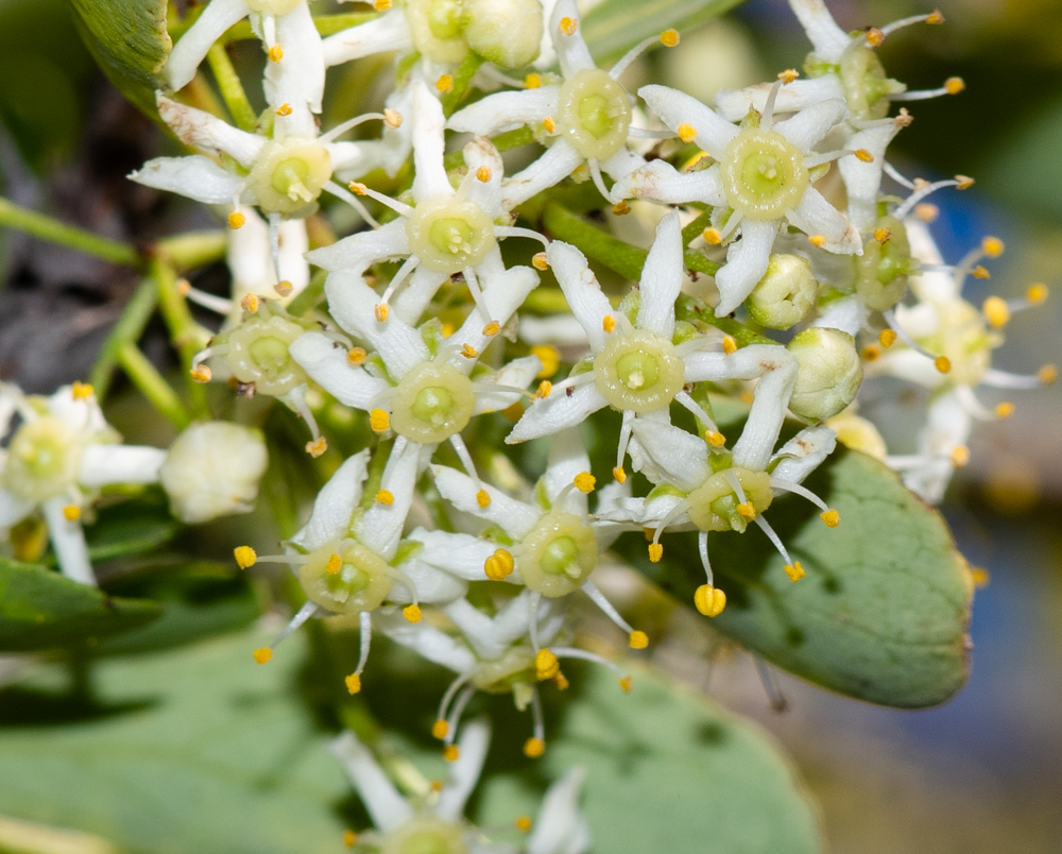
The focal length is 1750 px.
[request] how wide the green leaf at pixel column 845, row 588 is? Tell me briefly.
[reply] It's about 8 mm across.
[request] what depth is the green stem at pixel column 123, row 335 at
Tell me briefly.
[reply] That's 69 mm.
